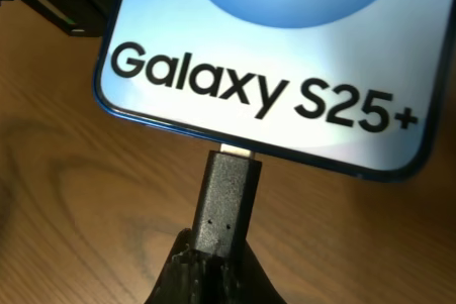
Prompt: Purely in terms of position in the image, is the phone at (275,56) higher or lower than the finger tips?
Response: In the image, the phone at (275,56) appears higher than the finger tips.

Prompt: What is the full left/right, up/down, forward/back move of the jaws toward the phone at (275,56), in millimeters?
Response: The TCP reaches the phone at (275,56) after a tool-frame translation of 16 mm to the right, 58 mm up and 1 mm back.

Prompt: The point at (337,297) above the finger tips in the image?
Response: No.

